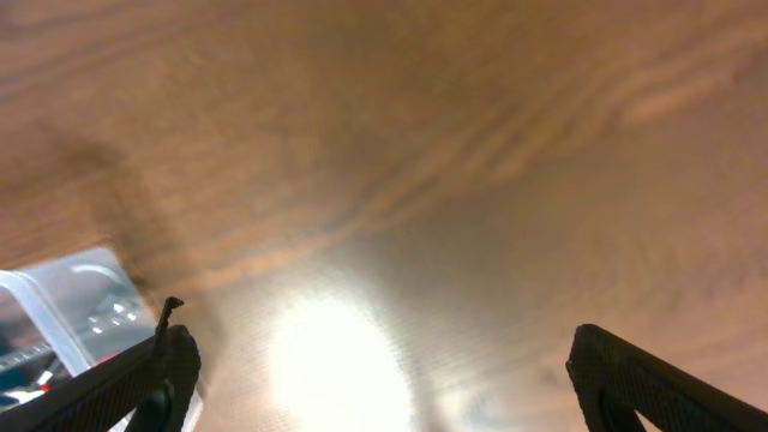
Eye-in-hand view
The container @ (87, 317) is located 29.1 cm from the end effector's fingertips.
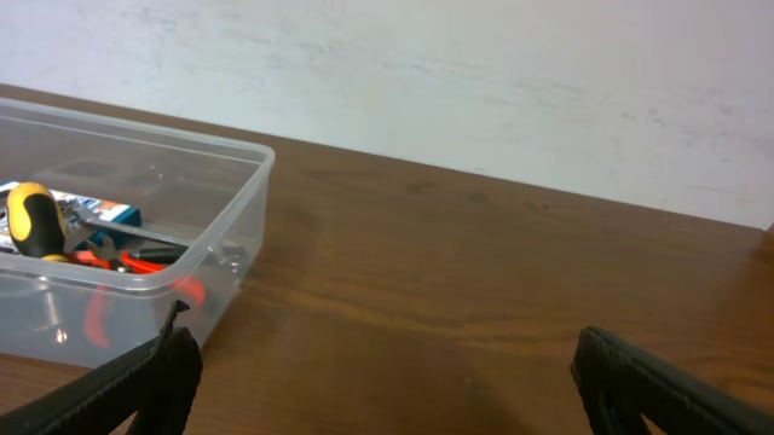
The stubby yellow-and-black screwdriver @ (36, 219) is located 29.5 cm from the end effector's fingertips.
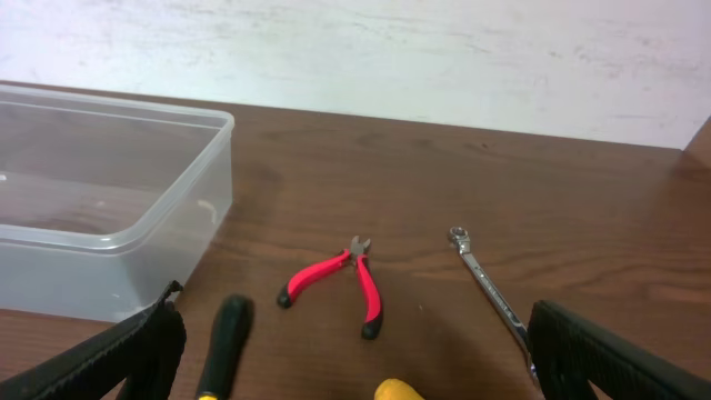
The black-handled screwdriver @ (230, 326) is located 18.8 cm from the end effector's fingertips.
